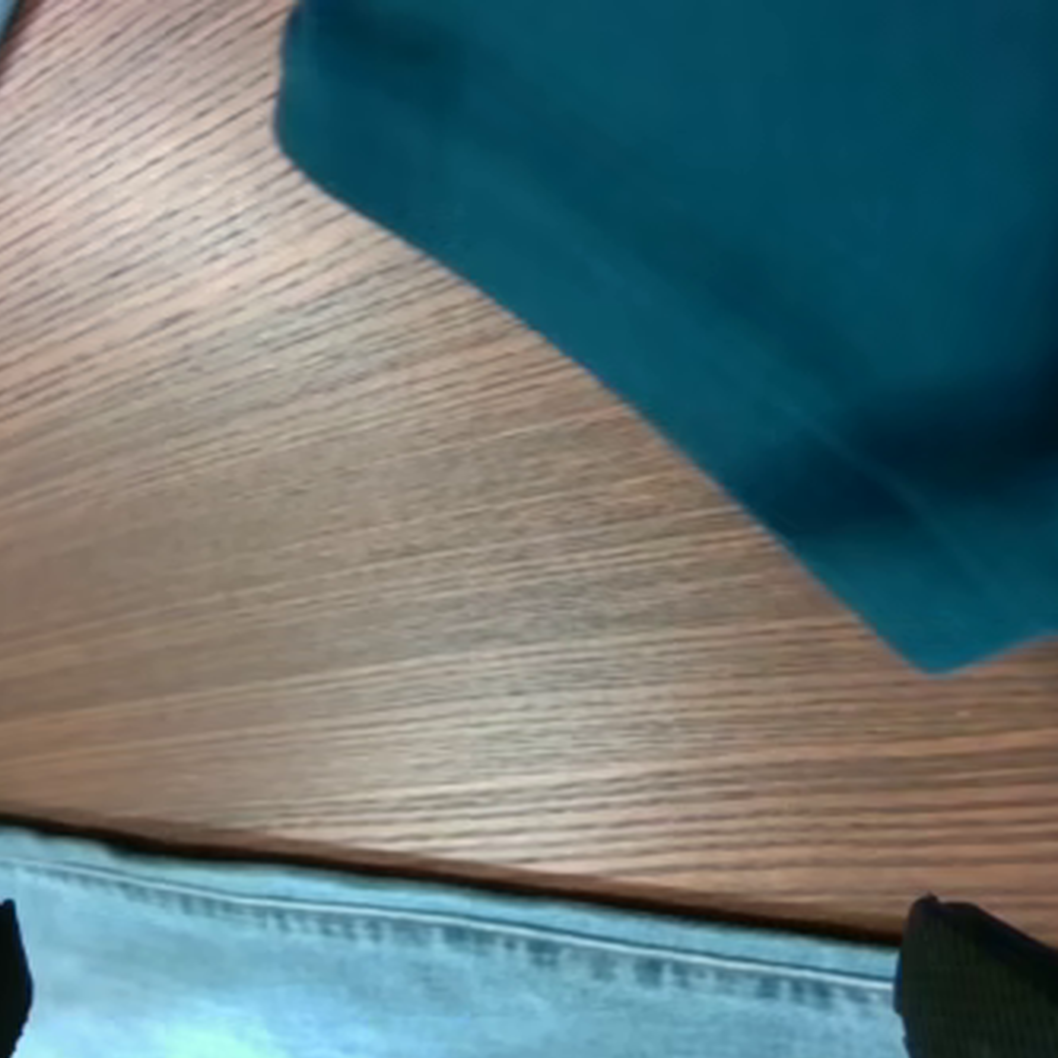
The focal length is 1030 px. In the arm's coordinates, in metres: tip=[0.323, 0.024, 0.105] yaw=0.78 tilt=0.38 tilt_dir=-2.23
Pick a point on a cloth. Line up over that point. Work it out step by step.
Cloth: pixel (834, 211)
Spot straight below the gripper: (697, 490)
Gap right in the image ≈ 0.017 m
Gap up in the image ≈ 0.051 m
Image right, in the arm's axes = (cos(yaw), sin(yaw)) = (cos(0.78), sin(0.78)) = (0.711, 0.703)
Image up, in the arm's axes = (-sin(yaw), cos(yaw)) = (-0.703, 0.711)
Move = gap right * image right + gap up * image up = 0.017 * (0.711, 0.703) + 0.051 * (-0.703, 0.711) = (-0.024, 0.048) m
New position = tip + move = (0.323, 0.024) + (-0.024, 0.048) = (0.299, 0.072) m
Distance to move = sqrt((-0.024)^2 + 0.048^2) = 0.054 m
Lined up before moving (within 0.02 m)? 0.054 >= 0.02, so no
